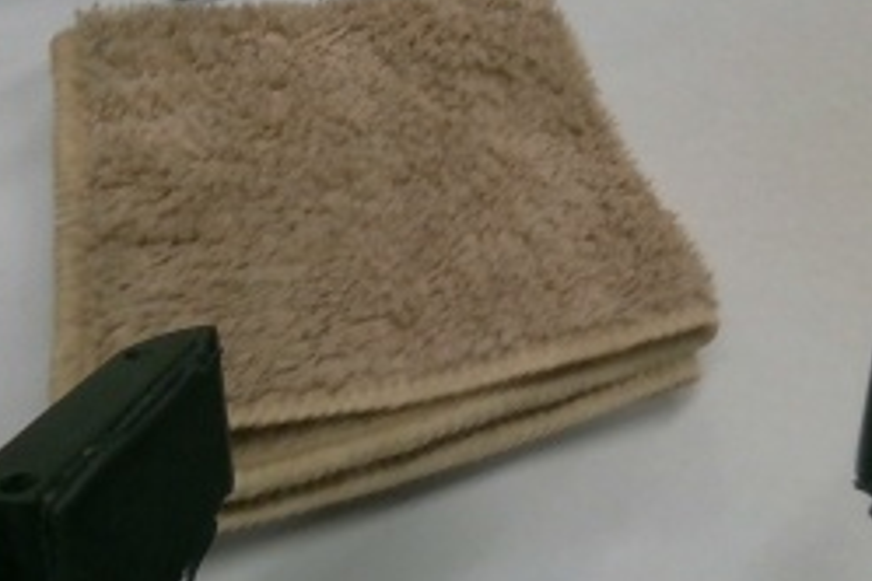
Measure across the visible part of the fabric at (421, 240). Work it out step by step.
Real size: about 12.8 cm
Edge pixels: (56, 280), (669, 214)
Size in pixels = sqrt((669 - 56)^2 + (280 - 214)^2) = 617 px
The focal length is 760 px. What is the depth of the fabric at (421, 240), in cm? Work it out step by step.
Distance = focal length * real size / size in pixels = 760 * 12.8 / 617 = 15.8 cm
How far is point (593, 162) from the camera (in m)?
0.185
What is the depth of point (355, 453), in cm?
13.7
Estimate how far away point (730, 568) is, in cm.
14.7
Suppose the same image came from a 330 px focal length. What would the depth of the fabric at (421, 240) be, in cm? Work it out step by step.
Distance = focal length * real size / size in pixels = 330 * 12.8 / 617 = 6.8 cm
